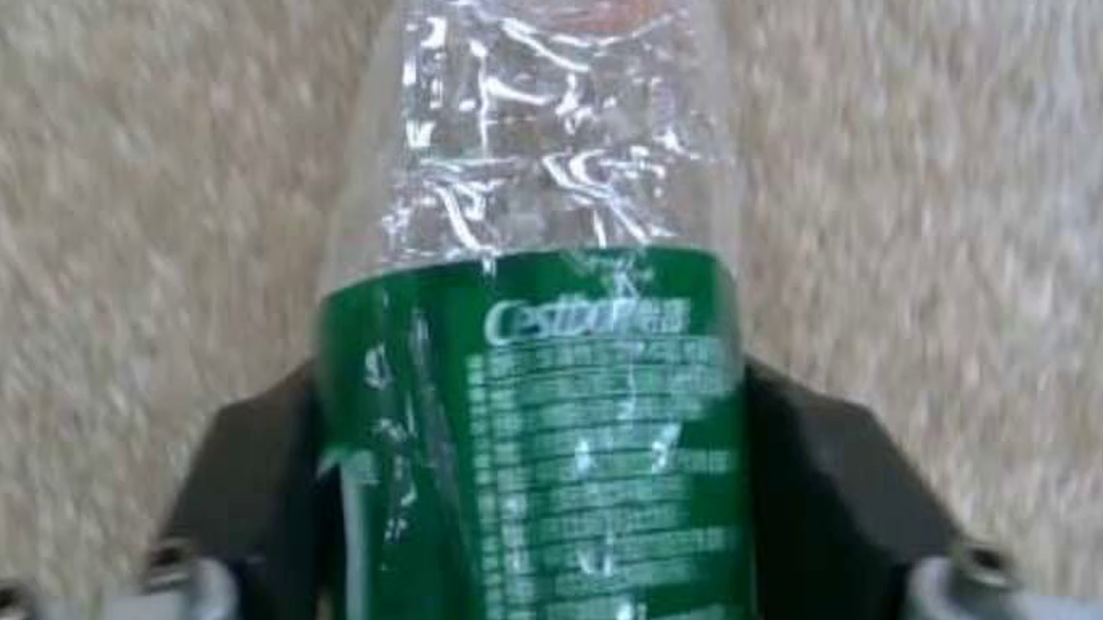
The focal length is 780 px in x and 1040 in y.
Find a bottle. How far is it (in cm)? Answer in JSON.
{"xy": [532, 349], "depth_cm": 9.8}
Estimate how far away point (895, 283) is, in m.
0.182
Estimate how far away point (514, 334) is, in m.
0.098
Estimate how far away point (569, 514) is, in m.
0.097
